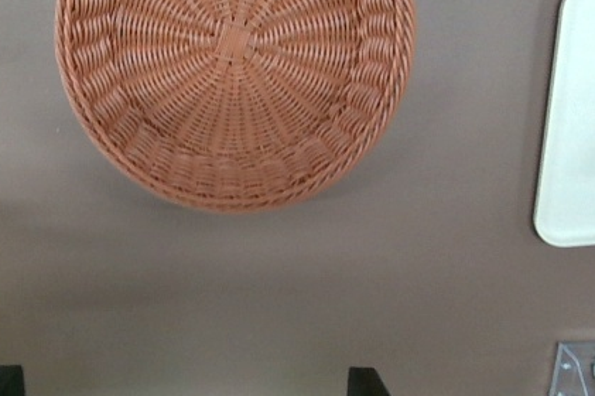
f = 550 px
Query: Robot, how far are your fingertips from the basket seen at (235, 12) (cm)? Roughly is fine. Format: JSON
Result: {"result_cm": 38}
